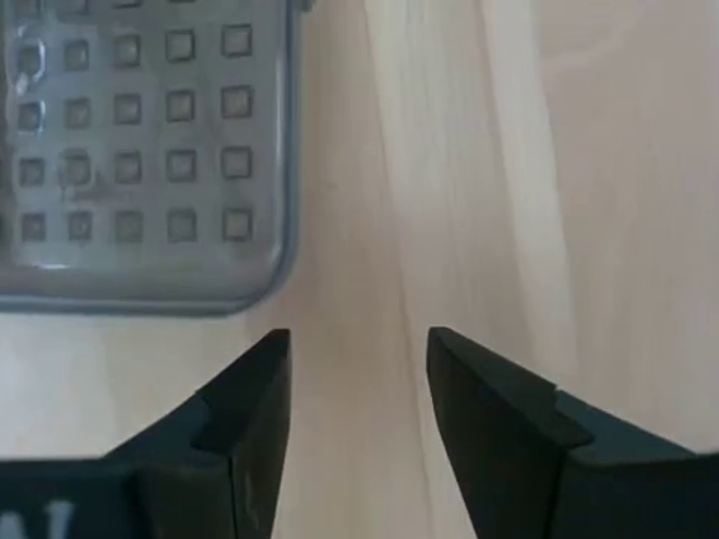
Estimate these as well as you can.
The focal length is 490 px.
[request] Camera distance of the lid at (80, 150)? Round it.
[reply] 14 cm
[request] At what distance from the camera does the spot at pixel (203, 378) appear? Round it.
[reply] 15 cm
[request] Estimate how far from the lens the spot at pixel (86, 258) is. Round it.
[reply] 14 cm
[request] What's the straight distance from the spot at pixel (203, 378) over to the spot at pixel (556, 322)? Round it.
[reply] 11 cm
